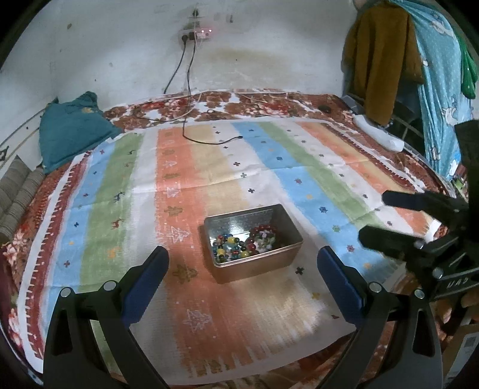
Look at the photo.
[request] How wide is the small metal tin where the fingers would close on it?
[reply] 11.1cm.
[request] What is the distance between the camera and the striped cloth?
[reply] 44.1cm.
